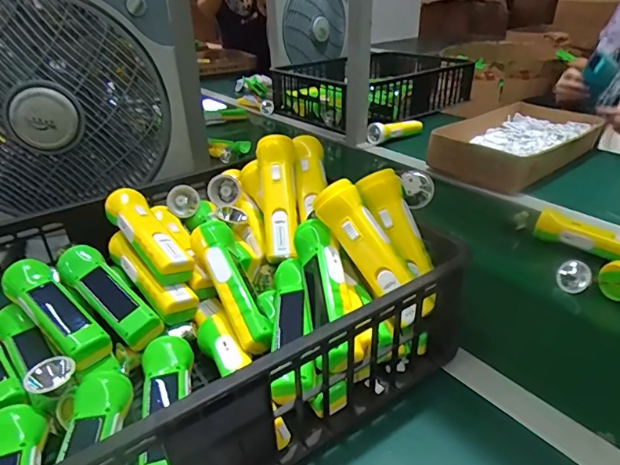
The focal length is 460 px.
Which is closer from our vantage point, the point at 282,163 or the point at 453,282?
the point at 453,282

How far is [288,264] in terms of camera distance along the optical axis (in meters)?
0.528

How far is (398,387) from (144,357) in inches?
10.42

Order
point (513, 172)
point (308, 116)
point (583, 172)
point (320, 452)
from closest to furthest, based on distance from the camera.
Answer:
point (320, 452) → point (513, 172) → point (583, 172) → point (308, 116)

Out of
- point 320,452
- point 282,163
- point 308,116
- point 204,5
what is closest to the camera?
point 320,452

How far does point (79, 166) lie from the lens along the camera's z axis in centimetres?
69.3

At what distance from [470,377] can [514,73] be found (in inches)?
90.40

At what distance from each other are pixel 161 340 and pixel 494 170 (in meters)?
0.691

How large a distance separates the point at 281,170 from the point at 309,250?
141mm

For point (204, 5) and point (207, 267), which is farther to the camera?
point (204, 5)

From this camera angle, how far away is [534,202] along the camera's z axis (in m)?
0.856

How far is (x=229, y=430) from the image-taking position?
359 millimetres

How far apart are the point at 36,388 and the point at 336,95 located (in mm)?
1049

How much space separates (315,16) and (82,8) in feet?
3.578

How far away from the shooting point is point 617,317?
24.25 inches

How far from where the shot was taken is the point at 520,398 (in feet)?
1.553

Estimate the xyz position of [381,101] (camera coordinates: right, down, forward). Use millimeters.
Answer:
(202, -370, 1288)

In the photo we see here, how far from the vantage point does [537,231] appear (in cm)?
73.5

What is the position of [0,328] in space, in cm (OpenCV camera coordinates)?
(-35.1, 10.9, 51.6)

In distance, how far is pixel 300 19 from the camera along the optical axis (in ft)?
5.051

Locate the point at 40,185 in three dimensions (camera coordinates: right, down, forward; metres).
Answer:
(-0.401, -0.070, 0.678)

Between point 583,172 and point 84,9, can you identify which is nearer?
point 84,9

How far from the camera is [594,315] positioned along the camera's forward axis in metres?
0.625
